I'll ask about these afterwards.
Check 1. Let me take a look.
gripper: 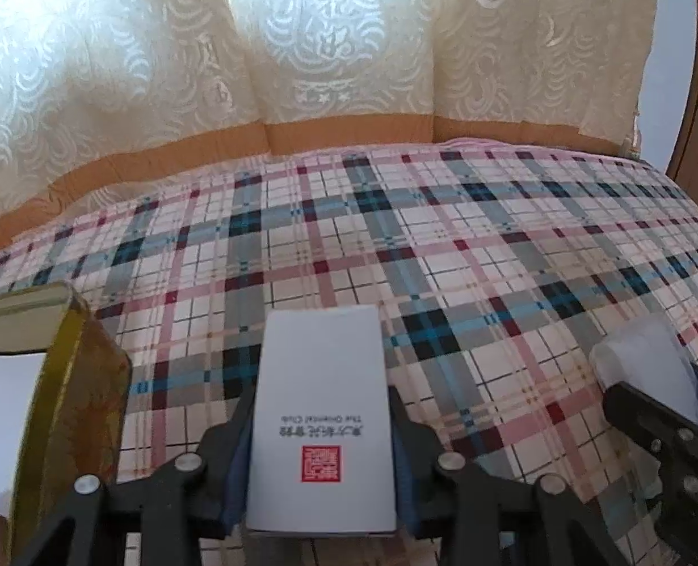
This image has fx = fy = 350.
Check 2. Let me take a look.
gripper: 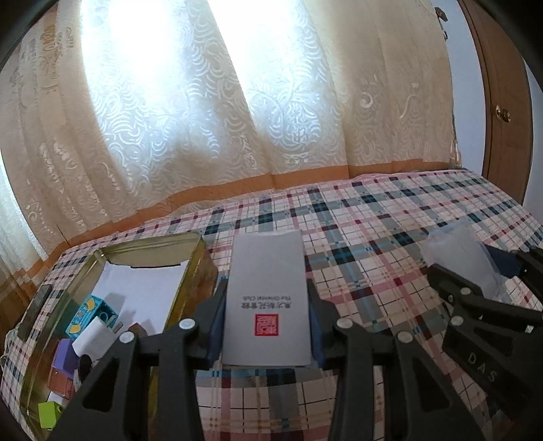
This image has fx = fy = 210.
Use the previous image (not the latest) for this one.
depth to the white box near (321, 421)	94 millimetres.
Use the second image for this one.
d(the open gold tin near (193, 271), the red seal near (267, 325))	107 millimetres.
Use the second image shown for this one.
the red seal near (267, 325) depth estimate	88 millimetres.
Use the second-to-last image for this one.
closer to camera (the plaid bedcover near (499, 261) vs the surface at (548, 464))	The surface at (548, 464).
